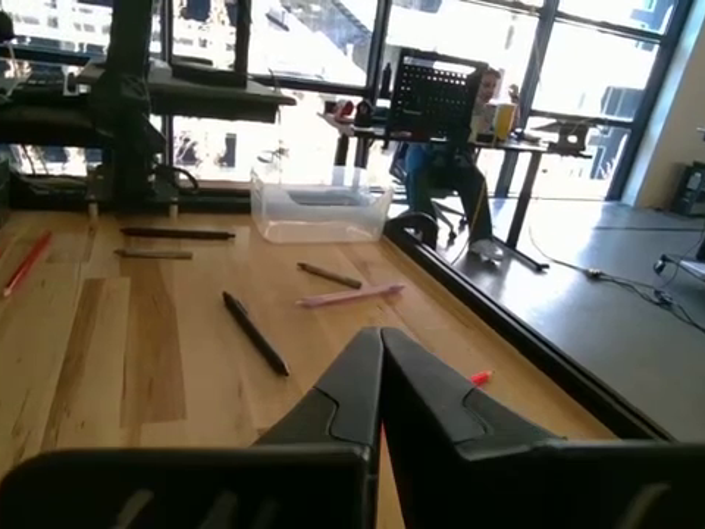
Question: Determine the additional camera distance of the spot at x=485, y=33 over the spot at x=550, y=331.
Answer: About 1.50 meters.

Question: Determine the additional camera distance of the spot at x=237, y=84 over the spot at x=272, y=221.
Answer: About 0.62 meters.

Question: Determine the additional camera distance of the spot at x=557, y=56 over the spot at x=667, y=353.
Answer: About 1.86 meters.

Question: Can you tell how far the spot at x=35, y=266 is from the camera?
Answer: About 0.50 meters.

